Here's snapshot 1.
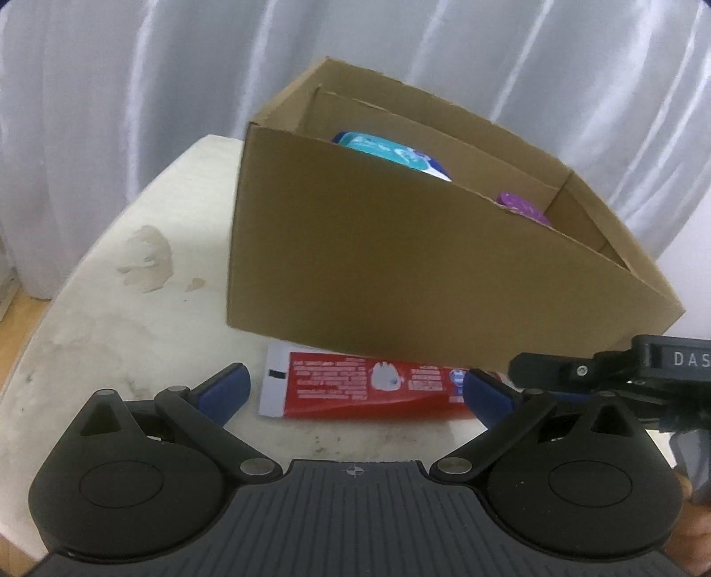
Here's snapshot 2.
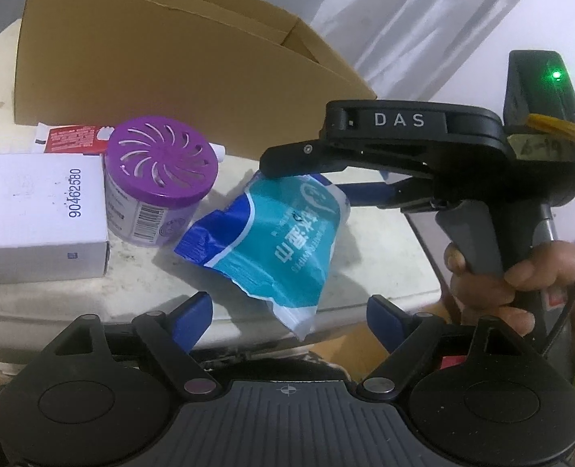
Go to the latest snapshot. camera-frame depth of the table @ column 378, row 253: 11 inches
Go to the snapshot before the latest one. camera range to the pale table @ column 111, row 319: 6 inches
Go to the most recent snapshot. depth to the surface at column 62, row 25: 4 inches
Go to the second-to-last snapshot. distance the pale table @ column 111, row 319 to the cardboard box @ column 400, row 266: 6 inches
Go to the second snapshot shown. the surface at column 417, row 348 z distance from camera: 3 inches
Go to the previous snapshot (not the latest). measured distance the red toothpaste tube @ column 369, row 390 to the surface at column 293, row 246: 3 inches
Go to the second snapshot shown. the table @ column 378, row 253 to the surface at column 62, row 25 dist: 12 inches
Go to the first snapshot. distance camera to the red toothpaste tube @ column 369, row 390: 6 inches
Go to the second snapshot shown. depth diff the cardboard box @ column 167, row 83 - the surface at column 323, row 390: 4 inches
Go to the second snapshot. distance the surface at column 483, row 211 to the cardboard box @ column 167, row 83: 8 inches
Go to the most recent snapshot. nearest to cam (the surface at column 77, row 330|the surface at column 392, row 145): the surface at column 77, row 330
